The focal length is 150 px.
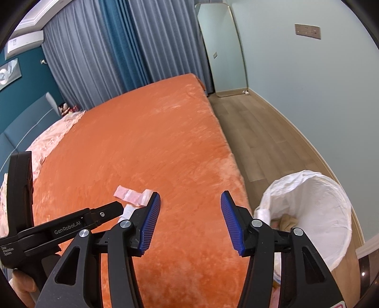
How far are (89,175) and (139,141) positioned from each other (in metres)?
0.265

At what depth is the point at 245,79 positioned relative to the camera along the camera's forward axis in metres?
1.810

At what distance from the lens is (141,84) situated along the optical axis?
69.03 inches

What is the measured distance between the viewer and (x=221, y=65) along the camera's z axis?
5.545ft

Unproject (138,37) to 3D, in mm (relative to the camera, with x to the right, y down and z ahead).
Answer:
(-667, -1551, 1315)

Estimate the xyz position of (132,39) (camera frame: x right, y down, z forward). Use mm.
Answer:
(-731, -1528, 1293)

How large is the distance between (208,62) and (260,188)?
67.37 inches

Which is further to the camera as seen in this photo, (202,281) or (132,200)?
(132,200)

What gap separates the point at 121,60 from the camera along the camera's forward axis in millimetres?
1480

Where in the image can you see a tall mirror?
(223,49)

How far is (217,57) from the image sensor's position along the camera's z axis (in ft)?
5.307

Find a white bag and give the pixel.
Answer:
(315, 213)

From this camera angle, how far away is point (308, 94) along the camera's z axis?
744 millimetres

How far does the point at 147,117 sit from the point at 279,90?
4.089 ft

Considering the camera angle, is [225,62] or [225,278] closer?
[225,278]

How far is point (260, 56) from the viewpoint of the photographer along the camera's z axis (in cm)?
118.3

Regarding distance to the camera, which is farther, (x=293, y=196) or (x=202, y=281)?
(x=293, y=196)

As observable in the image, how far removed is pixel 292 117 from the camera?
1.070 m

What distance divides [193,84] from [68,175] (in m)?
1.012

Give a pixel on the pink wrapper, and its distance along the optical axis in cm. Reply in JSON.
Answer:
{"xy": [132, 196], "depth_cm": 38.8}
